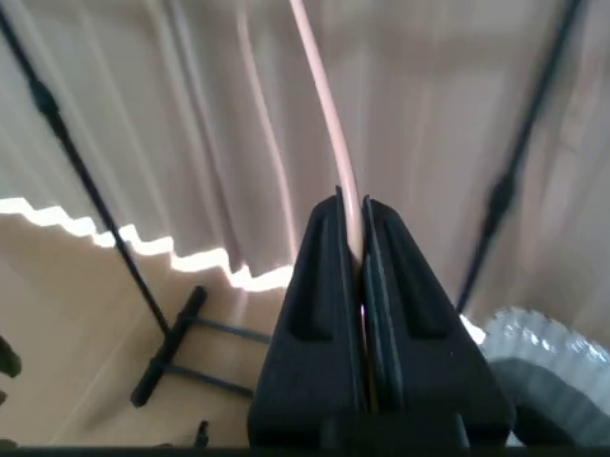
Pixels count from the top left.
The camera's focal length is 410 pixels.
> please estimate depth for point x=454, y=88
In centimeters, please. Just the number.
73.6
> What's the camera depth reading for point x=525, y=130 in centimeters? Just the number.
76.4
> Point x=276, y=278: less than 190 cm from camera?
yep
> Give me the range from the camera to point x=298, y=225. In centimeters, please. Just the number.
110.0
> camera to point x=160, y=51 distance pls
In centimeters, please. Just the number.
79.5
